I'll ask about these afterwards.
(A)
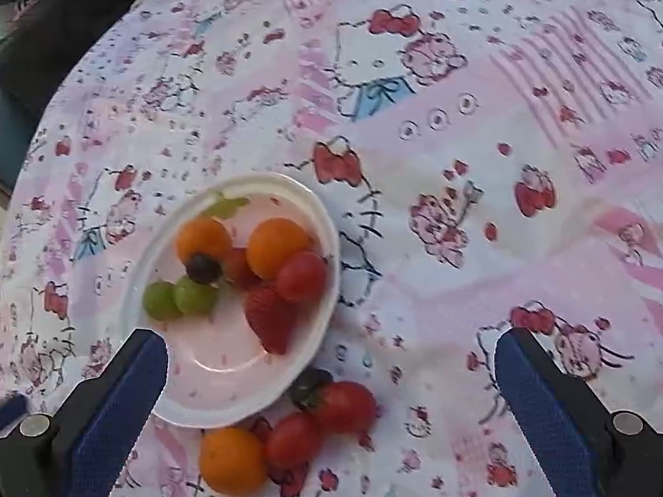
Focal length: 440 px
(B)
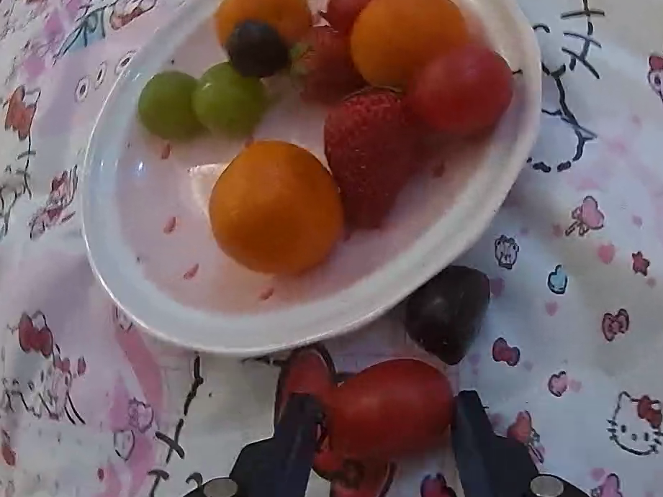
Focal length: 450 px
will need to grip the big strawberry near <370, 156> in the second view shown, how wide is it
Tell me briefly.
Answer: I'd say 0.029 meters.
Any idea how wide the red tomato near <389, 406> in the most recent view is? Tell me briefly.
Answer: Roughly 0.034 meters.
